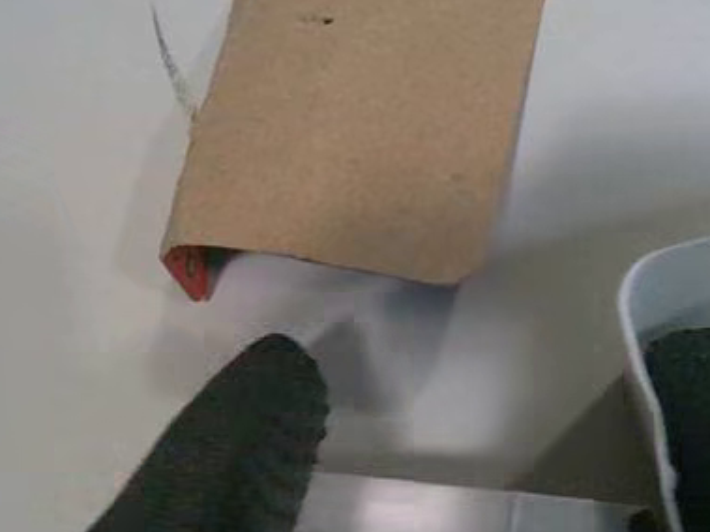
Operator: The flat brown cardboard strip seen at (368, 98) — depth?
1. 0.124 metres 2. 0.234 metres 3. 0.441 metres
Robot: 1
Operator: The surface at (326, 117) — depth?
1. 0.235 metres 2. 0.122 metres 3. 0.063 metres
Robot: 2
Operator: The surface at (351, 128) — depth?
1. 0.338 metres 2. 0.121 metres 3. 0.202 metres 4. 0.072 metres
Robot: 2
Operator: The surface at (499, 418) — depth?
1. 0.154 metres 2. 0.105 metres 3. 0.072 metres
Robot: 2
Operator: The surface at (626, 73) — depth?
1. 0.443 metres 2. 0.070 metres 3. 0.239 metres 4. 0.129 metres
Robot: 4
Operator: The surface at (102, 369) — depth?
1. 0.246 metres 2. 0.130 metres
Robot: 2
